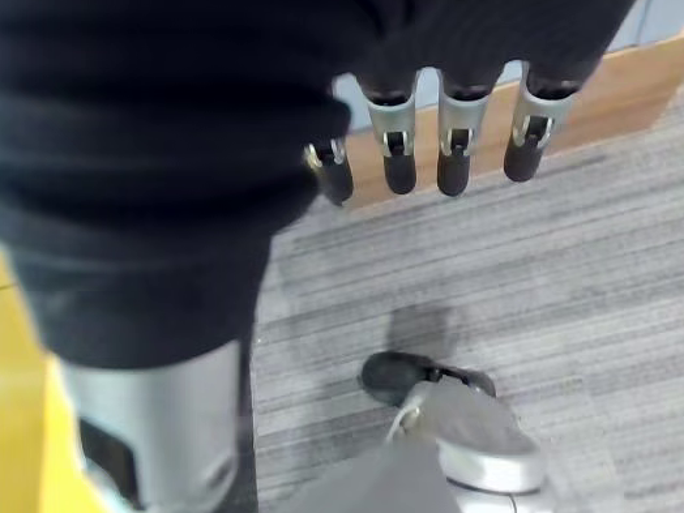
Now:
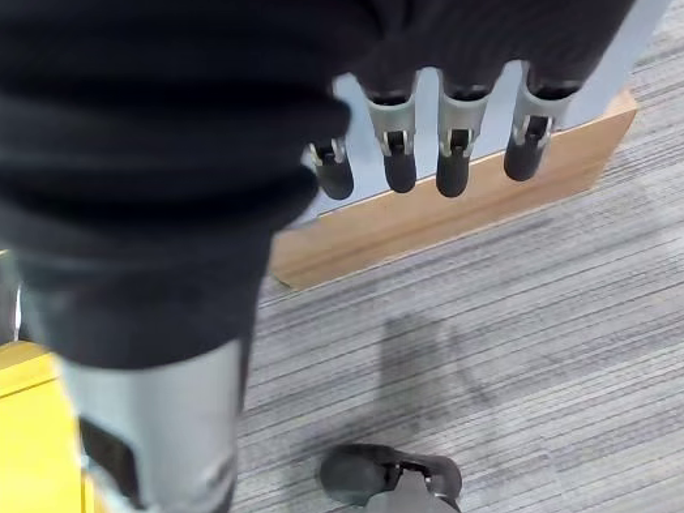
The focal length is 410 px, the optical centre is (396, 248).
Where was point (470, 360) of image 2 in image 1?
[512, 287]
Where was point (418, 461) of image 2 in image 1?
[456, 370]
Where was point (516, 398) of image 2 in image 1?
[555, 325]
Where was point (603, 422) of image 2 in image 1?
[641, 354]
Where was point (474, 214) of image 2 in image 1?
hidden
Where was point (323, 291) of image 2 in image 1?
[371, 213]
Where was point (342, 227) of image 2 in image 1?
hidden
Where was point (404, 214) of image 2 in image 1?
hidden
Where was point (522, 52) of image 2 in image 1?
on the gripper
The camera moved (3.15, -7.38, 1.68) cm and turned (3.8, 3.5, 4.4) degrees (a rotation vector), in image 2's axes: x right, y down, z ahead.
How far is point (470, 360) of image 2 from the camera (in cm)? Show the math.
In image 1: (512, 287)
Lens distortion: small
Without the rotation = (512, 287) rotated by (-3.8, -3.5, -4.4) degrees = (490, 306)
Shift in y = 306 - 360 = -54 px
Pixels from centre = 306 - 248 = 58 px
Depth = (focal length * move down - pixels from centre * move ahead) / shift = (410 * (-7.38) - 58 * 1.68) / (-54) = (-3025.8 - 97.44) / (-54) = -3123.24 / (-54) = 57.8 cm
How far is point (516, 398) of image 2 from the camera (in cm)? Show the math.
In image 1: (555, 325)
Lens distortion: small
Without the rotation = (555, 325) rotated by (-3.8, -3.5, -4.4) degrees = (535, 340)
Shift in y = 340 - 398 = -58 px
Pixels from centre = 340 - 248 = 92 px
Depth = (focal length * move down - pixels from centre * move ahead) / shift = (410 * (-7.38) - 92 * 1.68) / (-58) = (-3025.8 - 154.56) / (-58) = -3180.36 / (-58) = 54.8 cm
